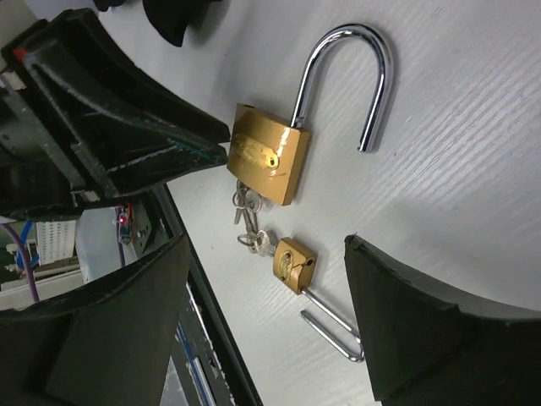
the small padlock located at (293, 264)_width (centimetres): 2.8
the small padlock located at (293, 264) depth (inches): 8.3
